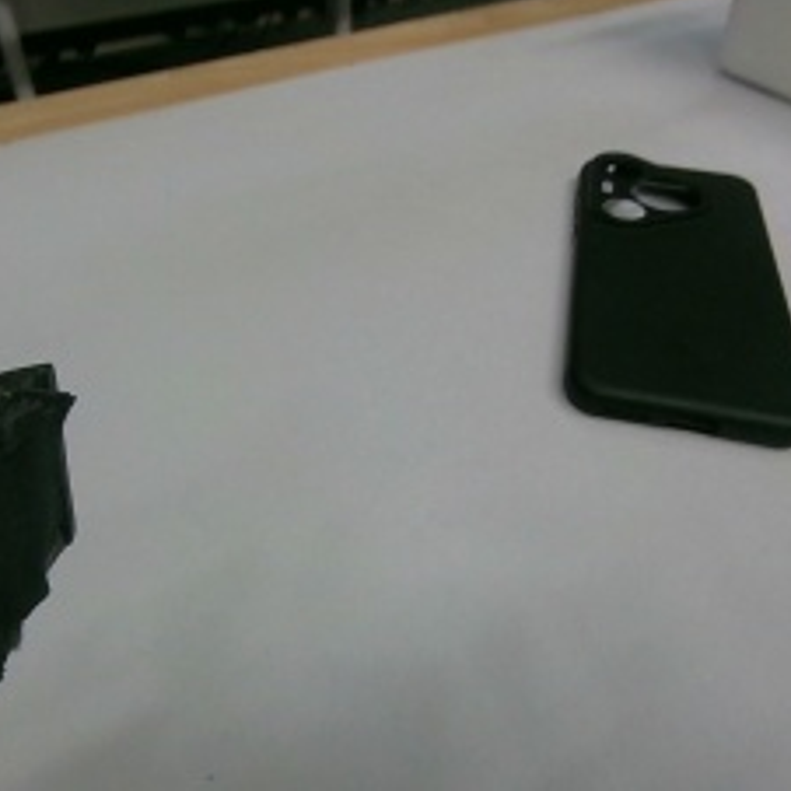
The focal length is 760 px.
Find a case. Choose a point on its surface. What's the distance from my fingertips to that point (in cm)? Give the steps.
Where the fingertips would meet: at (432, 422), depth ≈ 11.4 cm
Case: at (680, 302), depth ≈ 27.2 cm
Forward = object depth - fingertip depth = 27.2 - 11.4 = 15.8 cm
Right of the fingertips ≈ 10.3 cm
Down from the fingertips ≈ -3.2 cm
Total distance = √(forward² + right² + down²) = √(15.8² + 10.3² + (-3.2)²) = 19.1 cm
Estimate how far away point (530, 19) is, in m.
0.56
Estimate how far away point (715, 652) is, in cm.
18.4
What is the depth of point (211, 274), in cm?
29.6
